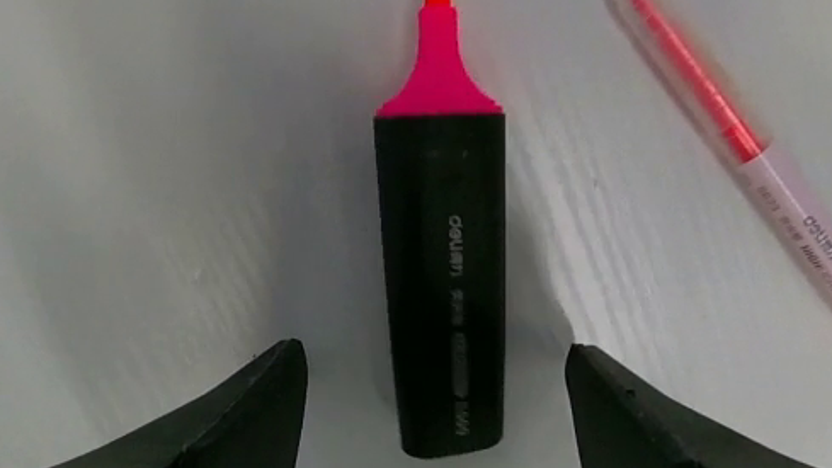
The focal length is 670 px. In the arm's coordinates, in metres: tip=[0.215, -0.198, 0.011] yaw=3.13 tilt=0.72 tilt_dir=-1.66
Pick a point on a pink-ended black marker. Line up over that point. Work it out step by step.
Pink-ended black marker: pixel (439, 131)
Spot straight below the gripper: (443, 364)
Offset right in the image ≈ -0.003 m
Offset up in the image ≈ 0.050 m
Image right, in the arm's axes = (cos(yaw), sin(yaw)) = (cos(3.13), sin(3.13)) = (-1.000, 0.012)
Image up, in the arm's axes = (-sin(yaw), cos(yaw)) = (-0.012, -1.000)
Move = offset right * image right + offset up * image up = -0.003 * (-1.000, 0.012) + 0.050 * (-0.012, -1.000) = (0.002, -0.050) m
Target = tip + move = (0.215, -0.198) + (0.002, -0.050) = (0.217, -0.248) m
Distance to move = sqrt(0.002^2 + (-0.050)^2) = 0.050 m
Lined up to begin with (within 0.02 m)? 0.050 >= 0.02, so no
